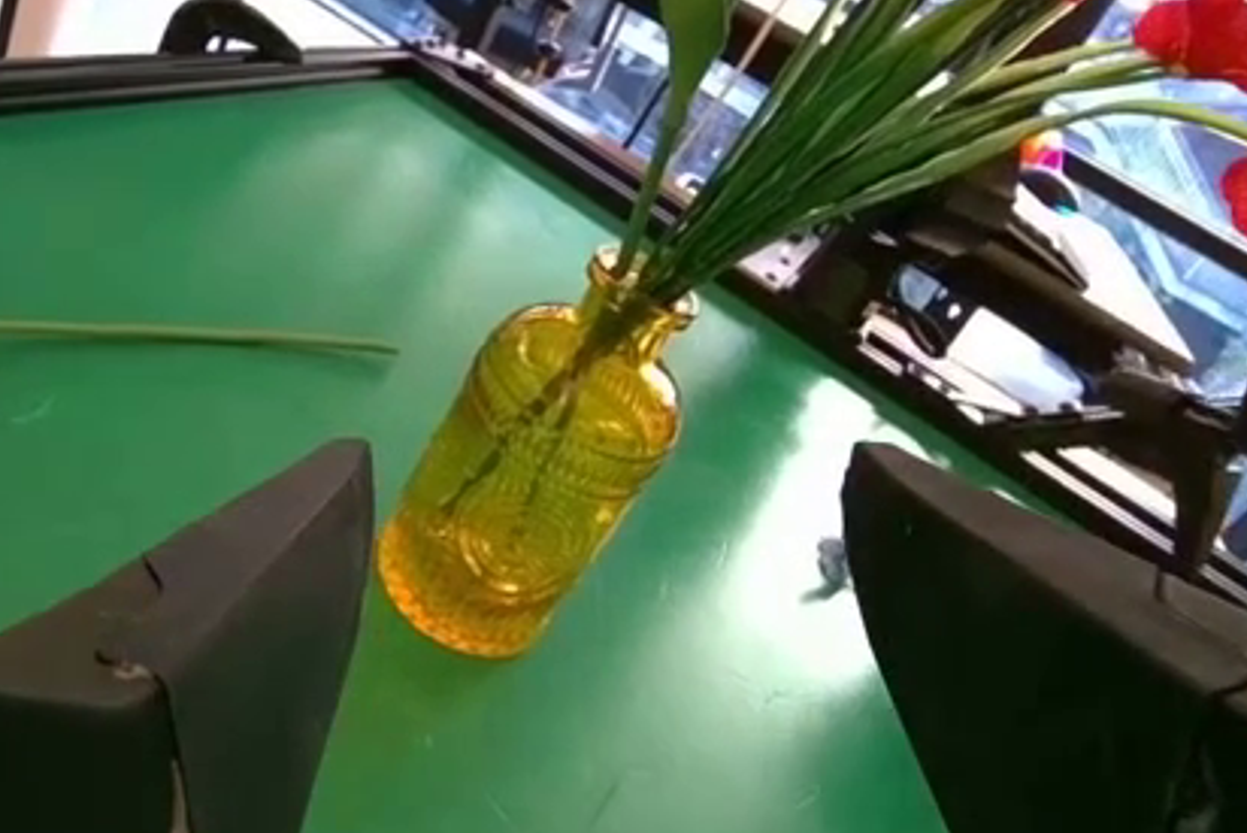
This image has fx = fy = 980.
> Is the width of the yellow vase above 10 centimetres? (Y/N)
N
